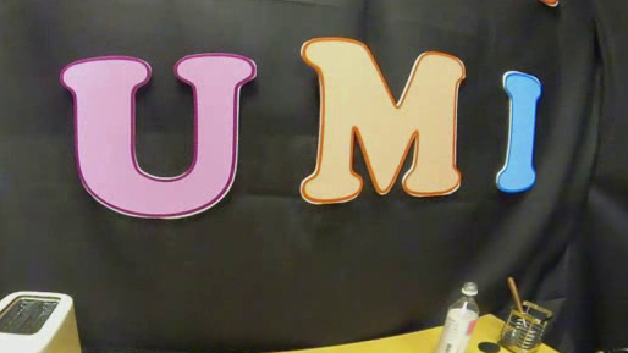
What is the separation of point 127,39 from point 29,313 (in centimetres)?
49.4

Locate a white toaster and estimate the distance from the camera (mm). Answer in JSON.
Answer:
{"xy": [21, 338], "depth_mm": 336}

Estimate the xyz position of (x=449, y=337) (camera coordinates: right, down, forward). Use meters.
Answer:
(0.267, 0.312, 0.626)

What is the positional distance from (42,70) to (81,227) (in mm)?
295

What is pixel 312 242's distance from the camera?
0.654 meters

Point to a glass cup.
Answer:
(525, 326)

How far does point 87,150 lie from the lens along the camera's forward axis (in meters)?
0.506

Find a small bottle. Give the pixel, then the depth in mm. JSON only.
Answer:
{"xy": [457, 326], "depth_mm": 620}

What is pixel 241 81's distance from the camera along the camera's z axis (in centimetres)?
57.0

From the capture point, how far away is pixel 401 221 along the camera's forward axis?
0.713 m

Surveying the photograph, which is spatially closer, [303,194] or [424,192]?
[303,194]

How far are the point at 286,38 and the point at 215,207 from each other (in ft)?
1.073

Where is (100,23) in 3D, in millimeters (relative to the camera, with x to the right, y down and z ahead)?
(-307, -279, 495)

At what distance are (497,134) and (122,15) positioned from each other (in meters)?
0.755

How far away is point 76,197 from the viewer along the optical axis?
511 millimetres

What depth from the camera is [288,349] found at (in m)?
0.685

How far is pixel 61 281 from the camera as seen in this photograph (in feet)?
1.693

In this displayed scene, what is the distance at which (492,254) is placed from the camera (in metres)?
0.828

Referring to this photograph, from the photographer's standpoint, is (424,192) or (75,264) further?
(424,192)

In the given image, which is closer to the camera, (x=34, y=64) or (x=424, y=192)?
(x=34, y=64)
